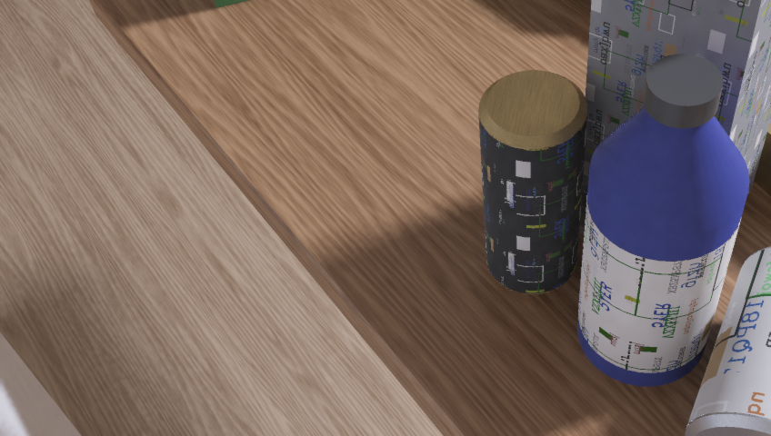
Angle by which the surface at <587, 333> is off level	90°
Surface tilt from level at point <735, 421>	53°
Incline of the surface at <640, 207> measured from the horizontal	61°
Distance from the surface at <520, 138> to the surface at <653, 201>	7.7 centimeters
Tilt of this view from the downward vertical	38°
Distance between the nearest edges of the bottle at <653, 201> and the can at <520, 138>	1.5 centimeters
